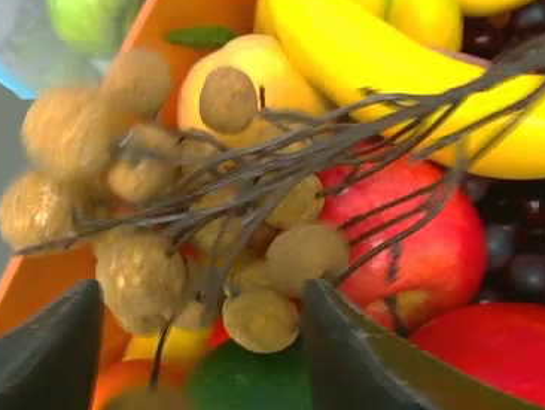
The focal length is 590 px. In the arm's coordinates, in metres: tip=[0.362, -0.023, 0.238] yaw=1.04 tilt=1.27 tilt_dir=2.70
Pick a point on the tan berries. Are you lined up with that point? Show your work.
Tan berries: at (140, 275)
Spot straight below the gripper: (220, 306)
Error right in the picture ≈ -0.017 m
Error up in the picture ≈ 0.005 m
Picture right, in the arm's axes = (cos(yaw), sin(yaw)) = (cos(1.04), sin(1.04)) = (0.506, 0.862)
Picture up, in the arm's axes = (-sin(yaw), cos(yaw)) = (-0.862, 0.506)
Move = error right × picture right + error up × picture up = -0.017 × (0.506, 0.862) + 0.005 × (-0.862, 0.506) = (-0.013, -0.012) m
New position = tip + move = (0.362, -0.023) + (-0.013, -0.012) = (0.349, -0.035) m
Length of the move = √((-0.013)² + (-0.012)²) = 0.018 m
Lined up (within 0.02 m)? 0.018 < 0.02, so yes
